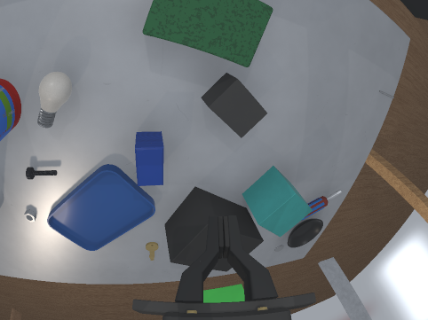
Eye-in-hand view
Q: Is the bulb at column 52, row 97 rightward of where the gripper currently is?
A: no
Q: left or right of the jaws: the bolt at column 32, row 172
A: I'd say left.
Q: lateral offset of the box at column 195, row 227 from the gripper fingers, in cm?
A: Best guess: 2.2 cm left.
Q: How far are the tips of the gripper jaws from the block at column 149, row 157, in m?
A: Around 0.097 m, I'd say.
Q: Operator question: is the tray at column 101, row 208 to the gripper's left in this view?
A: yes
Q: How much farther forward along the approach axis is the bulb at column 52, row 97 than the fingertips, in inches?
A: Roughly 3.0 in ahead of the tips.
